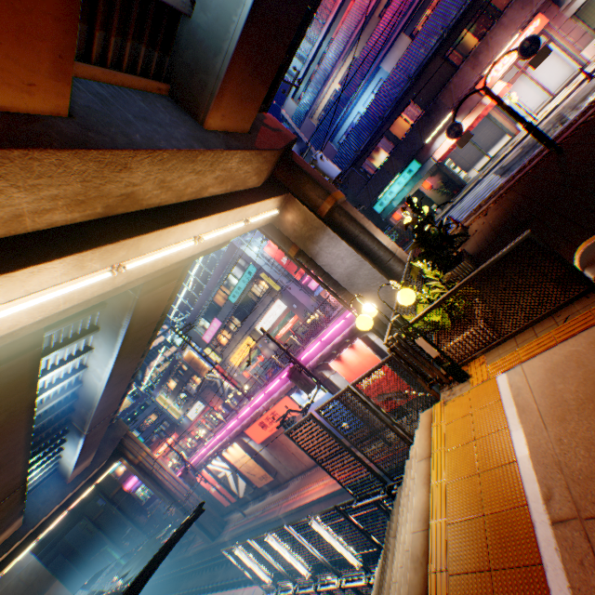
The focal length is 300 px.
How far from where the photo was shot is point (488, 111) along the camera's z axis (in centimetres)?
1820

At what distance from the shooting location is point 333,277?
1263 centimetres

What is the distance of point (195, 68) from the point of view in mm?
6973

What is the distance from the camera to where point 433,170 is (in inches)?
810

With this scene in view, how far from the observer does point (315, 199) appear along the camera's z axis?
11.9m

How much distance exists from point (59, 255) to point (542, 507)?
6845mm

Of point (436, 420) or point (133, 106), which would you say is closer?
point (436, 420)

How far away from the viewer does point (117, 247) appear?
564 centimetres

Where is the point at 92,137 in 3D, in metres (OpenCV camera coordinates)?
(-3.25, -2.54, 4.72)

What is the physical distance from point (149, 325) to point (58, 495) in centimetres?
2226

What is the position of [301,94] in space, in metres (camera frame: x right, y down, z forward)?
(0.40, -19.23, 28.16)

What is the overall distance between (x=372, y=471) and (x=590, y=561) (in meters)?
5.02

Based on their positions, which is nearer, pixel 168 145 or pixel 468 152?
pixel 168 145

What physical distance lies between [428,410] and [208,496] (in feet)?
116

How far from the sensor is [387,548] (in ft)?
19.7

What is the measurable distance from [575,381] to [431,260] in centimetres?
544

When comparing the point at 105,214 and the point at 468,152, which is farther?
the point at 468,152

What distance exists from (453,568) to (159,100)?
969 cm

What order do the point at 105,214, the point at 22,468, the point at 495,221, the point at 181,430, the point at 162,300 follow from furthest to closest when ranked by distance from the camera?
the point at 181,430, the point at 22,468, the point at 162,300, the point at 495,221, the point at 105,214

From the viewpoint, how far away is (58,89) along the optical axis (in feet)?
14.4

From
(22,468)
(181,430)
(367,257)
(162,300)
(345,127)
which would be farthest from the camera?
(181,430)

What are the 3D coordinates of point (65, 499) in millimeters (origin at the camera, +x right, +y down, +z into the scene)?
(-19724, 17194, 25297)

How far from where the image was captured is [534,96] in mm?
20016
